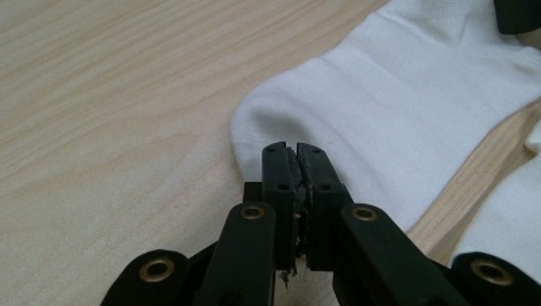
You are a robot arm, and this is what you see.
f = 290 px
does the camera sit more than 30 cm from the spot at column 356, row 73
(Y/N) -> N
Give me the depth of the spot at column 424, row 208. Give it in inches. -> About 4.6 in.
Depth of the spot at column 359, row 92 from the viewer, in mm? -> Approximately 133 mm.
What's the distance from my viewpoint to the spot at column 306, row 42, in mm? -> Maybe 157 mm.
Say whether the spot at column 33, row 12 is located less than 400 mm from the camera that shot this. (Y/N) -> Y
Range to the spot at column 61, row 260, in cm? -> It's roughly 9.7 cm from the lens.
